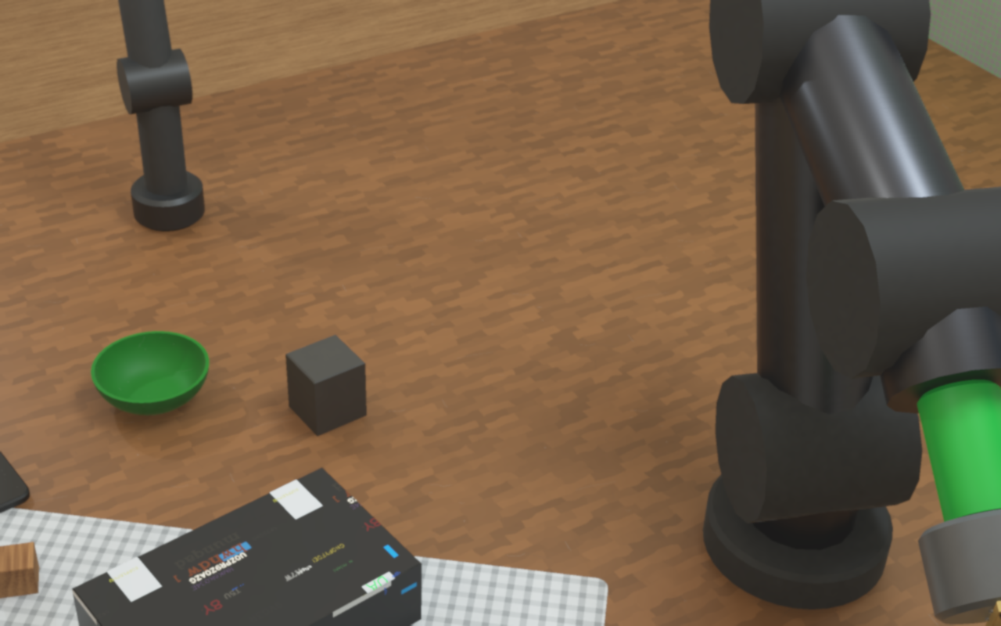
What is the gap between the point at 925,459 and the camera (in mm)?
1226

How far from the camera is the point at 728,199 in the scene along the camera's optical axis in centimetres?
154.4

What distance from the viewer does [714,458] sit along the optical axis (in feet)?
4.00

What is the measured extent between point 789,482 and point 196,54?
2.83 metres

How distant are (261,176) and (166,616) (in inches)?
25.96

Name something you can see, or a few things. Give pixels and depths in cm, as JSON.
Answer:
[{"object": "bowl", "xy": [150, 372], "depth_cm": 127.6}]

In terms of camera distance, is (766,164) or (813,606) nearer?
(766,164)

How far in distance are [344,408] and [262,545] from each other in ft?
0.67

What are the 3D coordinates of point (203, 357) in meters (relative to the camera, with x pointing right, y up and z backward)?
(-0.249, -0.038, -1.257)

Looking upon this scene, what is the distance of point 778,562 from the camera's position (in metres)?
1.08

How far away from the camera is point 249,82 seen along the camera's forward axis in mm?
3493

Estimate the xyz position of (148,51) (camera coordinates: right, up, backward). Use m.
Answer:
(-0.321, 0.239, -1.367)

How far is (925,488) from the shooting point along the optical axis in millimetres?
1197

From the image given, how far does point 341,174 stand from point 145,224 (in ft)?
0.70

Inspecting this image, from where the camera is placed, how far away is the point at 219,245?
144.4 cm

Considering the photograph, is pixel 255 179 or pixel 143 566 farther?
pixel 255 179

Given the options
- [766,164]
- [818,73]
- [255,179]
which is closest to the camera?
[818,73]

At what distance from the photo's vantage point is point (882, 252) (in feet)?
2.75
